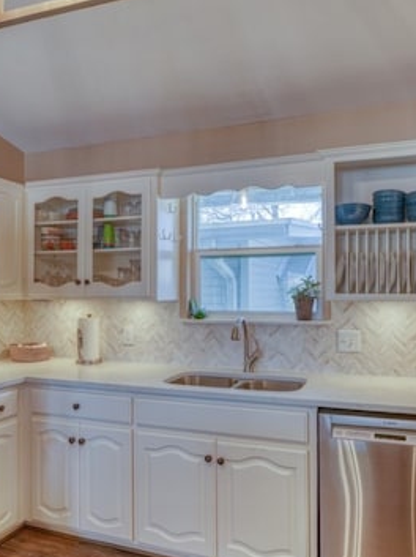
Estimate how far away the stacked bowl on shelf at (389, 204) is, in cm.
231.6
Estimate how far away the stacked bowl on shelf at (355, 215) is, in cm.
238.7
